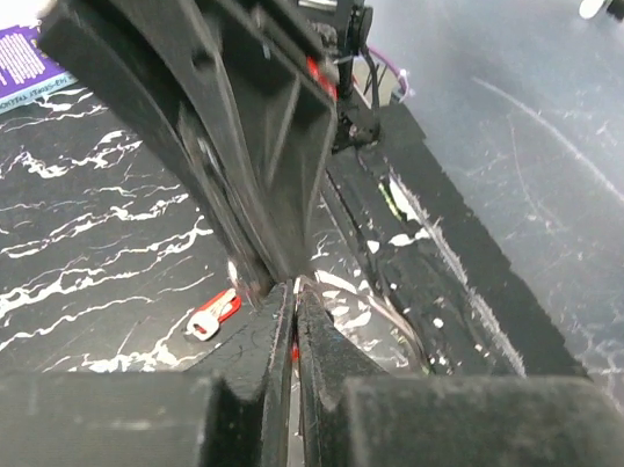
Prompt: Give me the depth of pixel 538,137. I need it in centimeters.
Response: 53.6 cm

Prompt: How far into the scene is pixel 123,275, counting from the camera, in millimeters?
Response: 420 mm

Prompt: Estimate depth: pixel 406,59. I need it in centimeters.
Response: 61.2 cm

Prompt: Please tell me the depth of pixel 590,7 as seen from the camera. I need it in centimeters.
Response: 67.2 cm

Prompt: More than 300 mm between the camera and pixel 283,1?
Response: no

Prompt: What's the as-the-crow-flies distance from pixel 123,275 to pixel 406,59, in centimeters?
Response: 44.9 cm

